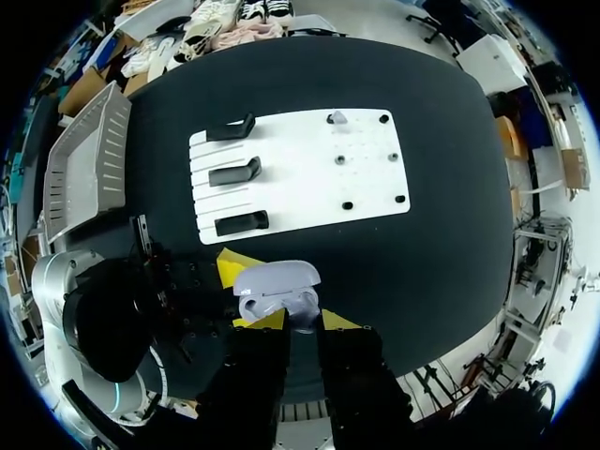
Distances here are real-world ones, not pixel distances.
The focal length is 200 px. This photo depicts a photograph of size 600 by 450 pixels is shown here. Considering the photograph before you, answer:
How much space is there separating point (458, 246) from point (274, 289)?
350 millimetres

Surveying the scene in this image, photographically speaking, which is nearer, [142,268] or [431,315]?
[142,268]

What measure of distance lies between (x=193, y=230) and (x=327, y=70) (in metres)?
0.32

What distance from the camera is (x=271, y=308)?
4.43 inches

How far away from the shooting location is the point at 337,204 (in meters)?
0.25

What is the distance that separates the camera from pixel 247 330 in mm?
82

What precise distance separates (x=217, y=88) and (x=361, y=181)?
0.868 ft

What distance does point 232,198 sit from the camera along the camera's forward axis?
0.24 meters

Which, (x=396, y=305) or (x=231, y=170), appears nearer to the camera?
(x=231, y=170)

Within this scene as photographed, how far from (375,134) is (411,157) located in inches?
2.72

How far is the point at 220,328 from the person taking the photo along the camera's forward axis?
125 mm

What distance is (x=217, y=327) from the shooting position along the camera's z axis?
12.4 cm

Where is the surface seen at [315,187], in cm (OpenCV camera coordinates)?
(1.4, -6.0, 24.5)

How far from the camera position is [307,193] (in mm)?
246

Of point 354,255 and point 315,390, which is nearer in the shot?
point 354,255

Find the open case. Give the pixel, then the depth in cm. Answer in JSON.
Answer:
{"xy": [277, 278], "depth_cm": 10.1}

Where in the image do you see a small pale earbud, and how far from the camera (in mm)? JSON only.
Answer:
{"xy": [303, 318], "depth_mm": 101}

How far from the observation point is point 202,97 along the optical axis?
0.732ft

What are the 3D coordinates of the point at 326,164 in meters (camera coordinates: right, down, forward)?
(0.029, -0.091, 0.242)
